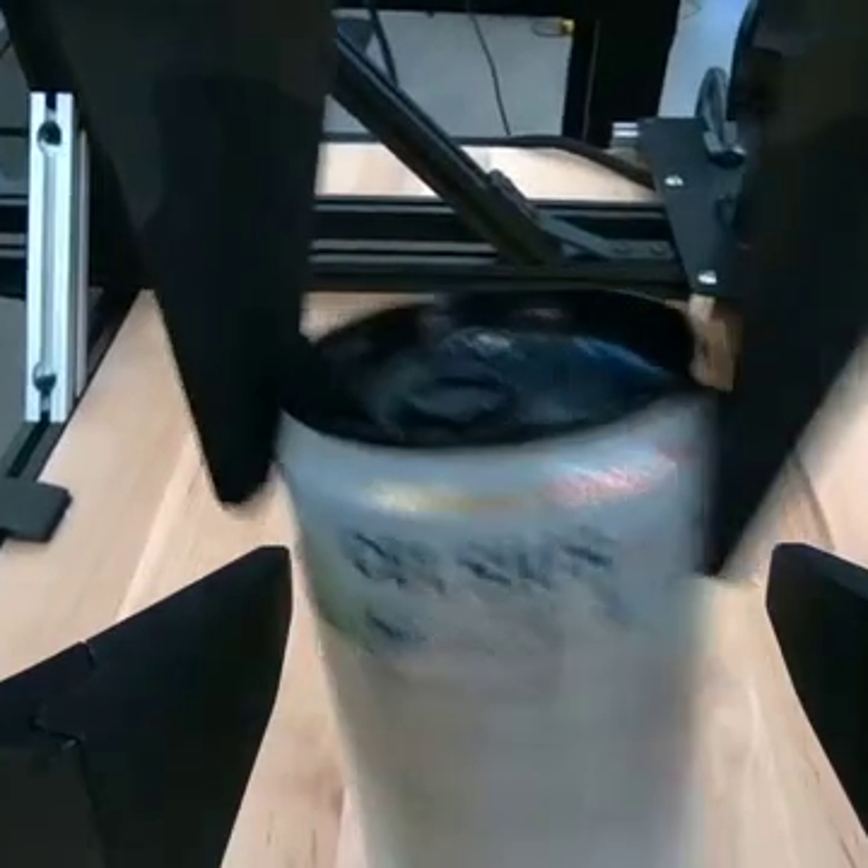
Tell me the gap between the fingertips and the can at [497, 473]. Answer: About 0.037 metres
